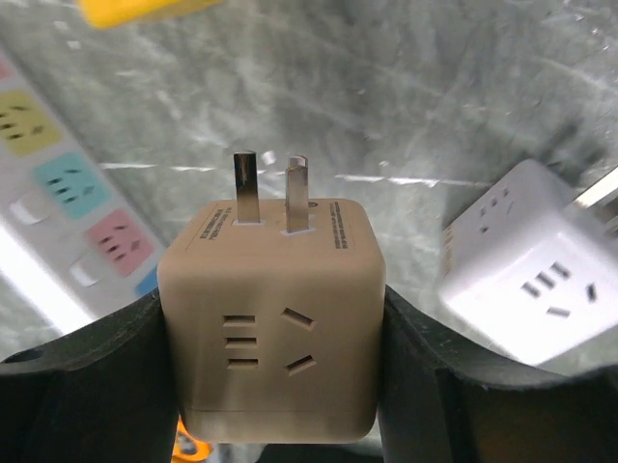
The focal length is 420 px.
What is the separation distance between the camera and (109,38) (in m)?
0.213

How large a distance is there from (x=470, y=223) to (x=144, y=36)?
0.601ft

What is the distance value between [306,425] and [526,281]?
0.323ft

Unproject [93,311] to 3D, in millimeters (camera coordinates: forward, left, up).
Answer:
(213, 112, -41)

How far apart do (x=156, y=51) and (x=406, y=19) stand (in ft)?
0.405

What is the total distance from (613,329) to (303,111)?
197 millimetres

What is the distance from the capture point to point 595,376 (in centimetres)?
3.9

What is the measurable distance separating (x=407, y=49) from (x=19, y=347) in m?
0.446

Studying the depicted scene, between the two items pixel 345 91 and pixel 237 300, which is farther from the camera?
pixel 345 91

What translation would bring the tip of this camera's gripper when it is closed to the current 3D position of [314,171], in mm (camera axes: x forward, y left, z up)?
(71, -12, 50)

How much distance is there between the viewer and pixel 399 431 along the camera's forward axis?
3.90 inches

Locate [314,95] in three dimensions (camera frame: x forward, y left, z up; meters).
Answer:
(0.200, -0.003, 0.065)

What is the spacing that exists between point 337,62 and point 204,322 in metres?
0.138

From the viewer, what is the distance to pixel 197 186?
0.807 ft

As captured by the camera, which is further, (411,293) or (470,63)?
(411,293)

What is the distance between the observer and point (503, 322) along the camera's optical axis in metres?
0.167

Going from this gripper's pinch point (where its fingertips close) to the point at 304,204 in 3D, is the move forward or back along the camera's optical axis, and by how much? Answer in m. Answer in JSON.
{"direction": "back", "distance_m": 0.034}

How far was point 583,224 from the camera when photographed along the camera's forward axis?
14.7cm

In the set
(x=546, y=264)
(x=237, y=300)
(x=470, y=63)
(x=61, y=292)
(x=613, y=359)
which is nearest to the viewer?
(x=237, y=300)

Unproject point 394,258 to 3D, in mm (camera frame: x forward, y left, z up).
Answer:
(234, -48, -15)

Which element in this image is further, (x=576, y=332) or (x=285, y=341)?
(x=576, y=332)

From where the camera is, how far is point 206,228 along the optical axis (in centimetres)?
11.7

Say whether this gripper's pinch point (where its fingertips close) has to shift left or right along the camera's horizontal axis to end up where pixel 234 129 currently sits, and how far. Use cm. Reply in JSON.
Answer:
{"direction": "left", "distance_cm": 3.0}

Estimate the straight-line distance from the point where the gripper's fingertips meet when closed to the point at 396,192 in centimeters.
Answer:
9.2

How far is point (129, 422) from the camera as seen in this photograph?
0.089 meters

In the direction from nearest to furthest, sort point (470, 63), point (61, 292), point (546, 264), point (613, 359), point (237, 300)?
point (237, 300)
point (546, 264)
point (470, 63)
point (61, 292)
point (613, 359)

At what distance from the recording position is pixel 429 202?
21.1cm
